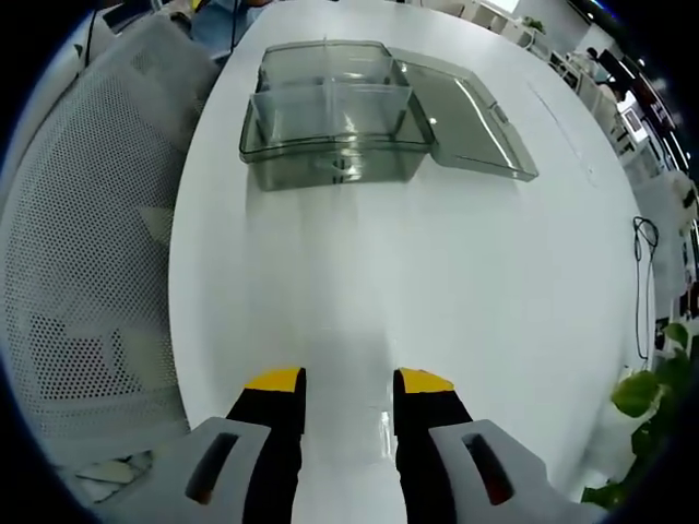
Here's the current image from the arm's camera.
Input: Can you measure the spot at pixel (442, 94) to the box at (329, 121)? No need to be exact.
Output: ~12 centimeters.
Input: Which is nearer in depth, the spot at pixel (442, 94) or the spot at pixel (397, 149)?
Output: The spot at pixel (397, 149).
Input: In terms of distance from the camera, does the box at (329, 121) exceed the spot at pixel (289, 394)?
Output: Yes.
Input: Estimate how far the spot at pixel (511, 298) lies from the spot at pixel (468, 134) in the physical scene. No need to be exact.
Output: ~14 centimeters.
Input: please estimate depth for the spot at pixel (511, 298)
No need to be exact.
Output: ~15 centimeters.
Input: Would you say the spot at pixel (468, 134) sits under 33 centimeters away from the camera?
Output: Yes.
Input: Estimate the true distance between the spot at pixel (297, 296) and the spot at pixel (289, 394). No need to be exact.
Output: ~7 centimeters.
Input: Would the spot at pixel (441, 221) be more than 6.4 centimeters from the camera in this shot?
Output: Yes.
